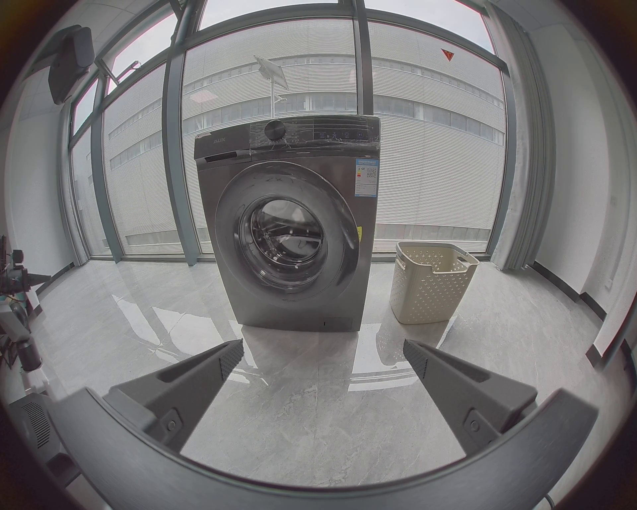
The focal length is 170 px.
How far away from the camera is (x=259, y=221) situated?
574mm

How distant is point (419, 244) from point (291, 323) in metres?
0.76

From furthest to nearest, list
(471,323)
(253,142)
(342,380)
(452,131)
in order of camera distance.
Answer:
(452,131) > (471,323) > (342,380) > (253,142)

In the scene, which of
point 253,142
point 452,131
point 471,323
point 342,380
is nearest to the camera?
point 253,142

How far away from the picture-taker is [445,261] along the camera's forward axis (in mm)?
851

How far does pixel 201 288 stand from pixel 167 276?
500 millimetres

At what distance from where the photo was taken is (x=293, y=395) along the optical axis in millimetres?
502

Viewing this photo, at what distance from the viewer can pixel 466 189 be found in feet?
3.74

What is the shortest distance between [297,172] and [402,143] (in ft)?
3.34

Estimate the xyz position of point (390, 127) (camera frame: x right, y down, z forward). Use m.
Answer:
(0.498, -0.876, 0.969)

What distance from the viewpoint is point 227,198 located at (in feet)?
1.69

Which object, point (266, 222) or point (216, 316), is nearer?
point (266, 222)

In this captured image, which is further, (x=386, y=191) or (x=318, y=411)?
(x=386, y=191)

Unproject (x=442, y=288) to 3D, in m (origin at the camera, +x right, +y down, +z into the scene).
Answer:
(0.558, 0.151, 0.666)

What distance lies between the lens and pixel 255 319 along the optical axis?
0.76m

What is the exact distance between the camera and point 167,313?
82.2cm

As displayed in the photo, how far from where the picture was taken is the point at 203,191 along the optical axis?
0.51 m

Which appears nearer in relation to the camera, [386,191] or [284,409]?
[284,409]

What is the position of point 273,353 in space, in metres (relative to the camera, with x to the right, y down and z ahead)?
(-0.189, 0.422, 0.661)

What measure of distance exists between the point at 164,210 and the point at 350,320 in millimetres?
1871

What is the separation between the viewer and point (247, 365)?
603 mm

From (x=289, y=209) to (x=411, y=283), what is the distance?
22.71 inches

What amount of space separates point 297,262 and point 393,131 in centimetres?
111.9
